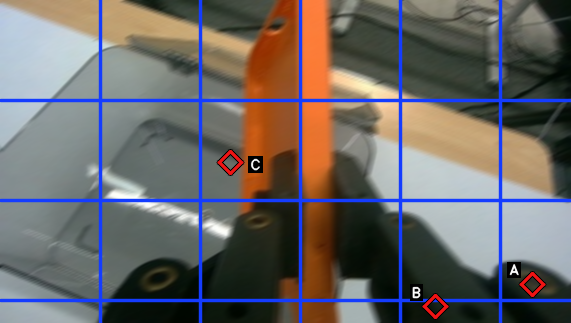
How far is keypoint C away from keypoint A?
27.3 cm
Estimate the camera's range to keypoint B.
4.6 cm
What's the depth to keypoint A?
5.3 cm
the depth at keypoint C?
30.6 cm
